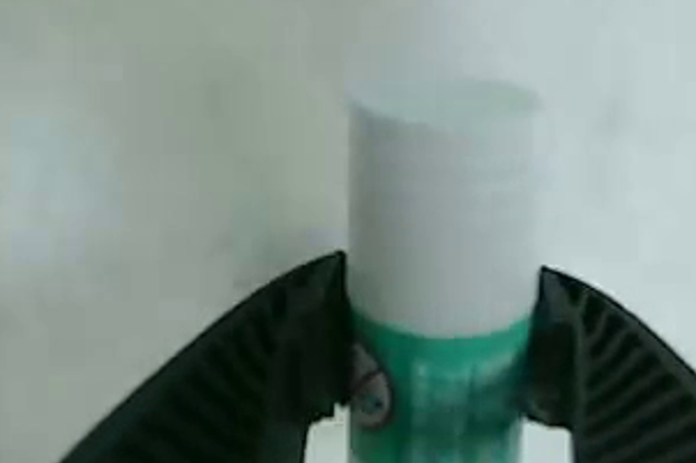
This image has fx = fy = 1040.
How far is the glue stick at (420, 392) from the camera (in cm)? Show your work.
Real size ~ 2.0 cm
Endpoints: (350, 392), (518, 393)
Size in the image = sqrt((518 - 350)**2 + (393 - 392)**2) = 168 px
Depth = focal length * real size / size in the image = 1040 * 2.0 / 168 = 12.4 cm
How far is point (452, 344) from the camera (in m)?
0.120
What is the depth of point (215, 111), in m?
0.155
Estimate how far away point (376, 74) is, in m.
0.158
